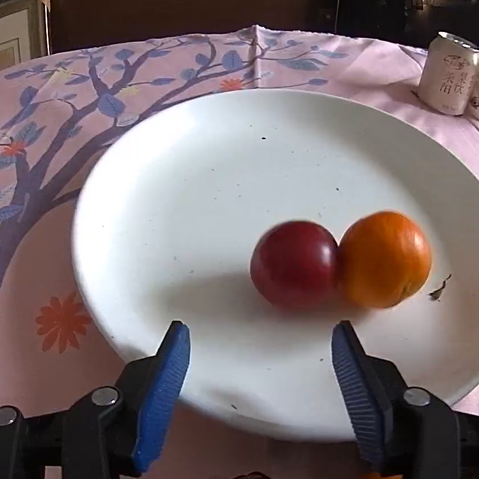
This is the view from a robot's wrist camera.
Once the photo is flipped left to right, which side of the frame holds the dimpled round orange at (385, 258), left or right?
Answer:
left
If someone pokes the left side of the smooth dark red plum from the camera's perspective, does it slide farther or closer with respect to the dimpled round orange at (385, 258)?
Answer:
closer
